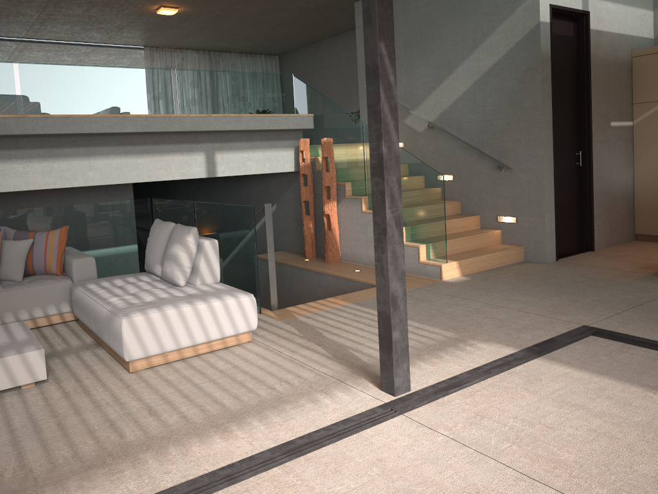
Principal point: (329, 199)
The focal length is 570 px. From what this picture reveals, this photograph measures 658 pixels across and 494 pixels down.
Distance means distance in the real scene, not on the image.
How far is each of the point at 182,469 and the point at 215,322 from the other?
1564 mm

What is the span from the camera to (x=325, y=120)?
25.2 feet

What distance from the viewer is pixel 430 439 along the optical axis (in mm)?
2775

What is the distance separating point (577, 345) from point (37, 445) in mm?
3382

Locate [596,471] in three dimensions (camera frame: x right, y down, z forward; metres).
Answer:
(1.14, 1.16, 2.42)

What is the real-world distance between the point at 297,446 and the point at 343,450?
0.22m

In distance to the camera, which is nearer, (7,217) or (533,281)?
(533,281)

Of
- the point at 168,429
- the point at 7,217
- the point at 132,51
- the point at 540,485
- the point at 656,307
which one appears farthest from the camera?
the point at 132,51

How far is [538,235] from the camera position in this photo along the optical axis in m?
6.67

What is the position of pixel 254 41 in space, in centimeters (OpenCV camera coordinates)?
(-184, -388, 1398)

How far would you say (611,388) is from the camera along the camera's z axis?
3.22m

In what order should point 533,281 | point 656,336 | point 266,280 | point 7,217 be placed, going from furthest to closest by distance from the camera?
1. point 266,280
2. point 7,217
3. point 533,281
4. point 656,336

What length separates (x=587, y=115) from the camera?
23.2 feet

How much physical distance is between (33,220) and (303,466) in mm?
5198

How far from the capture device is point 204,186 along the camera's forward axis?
35.9 ft

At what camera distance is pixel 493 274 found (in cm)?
618

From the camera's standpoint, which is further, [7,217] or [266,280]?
[266,280]

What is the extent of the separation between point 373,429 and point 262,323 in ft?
6.88

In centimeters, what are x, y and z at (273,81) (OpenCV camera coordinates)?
(-74, -158, 761)

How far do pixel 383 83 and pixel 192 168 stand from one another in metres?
4.44

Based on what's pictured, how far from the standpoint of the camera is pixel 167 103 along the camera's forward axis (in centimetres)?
678

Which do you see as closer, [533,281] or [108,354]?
[108,354]

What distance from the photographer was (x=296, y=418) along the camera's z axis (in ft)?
9.94
